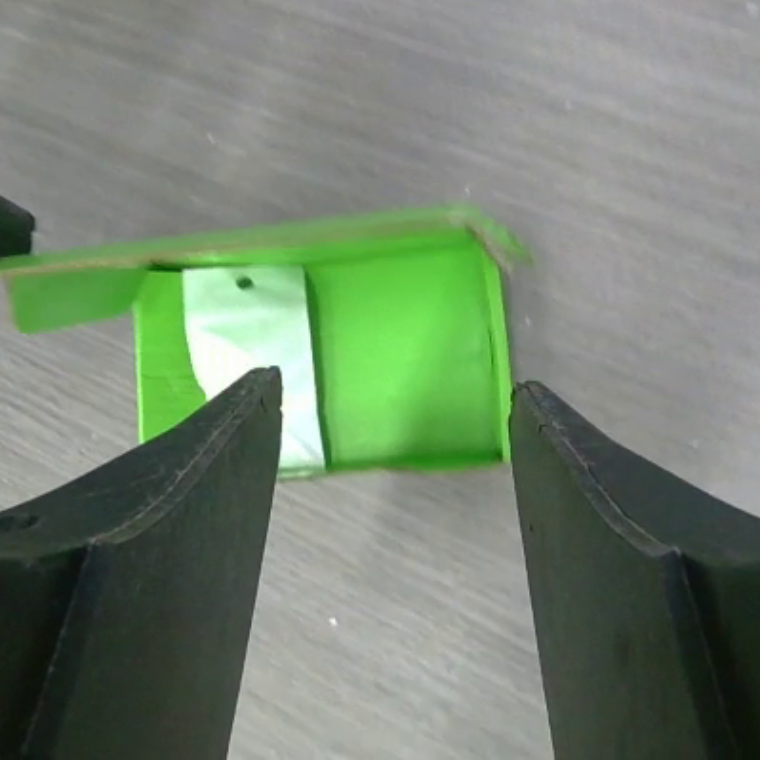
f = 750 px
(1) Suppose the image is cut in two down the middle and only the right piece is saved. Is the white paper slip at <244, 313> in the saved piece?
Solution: No.
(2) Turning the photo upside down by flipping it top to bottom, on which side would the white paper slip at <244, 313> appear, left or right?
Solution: Left.
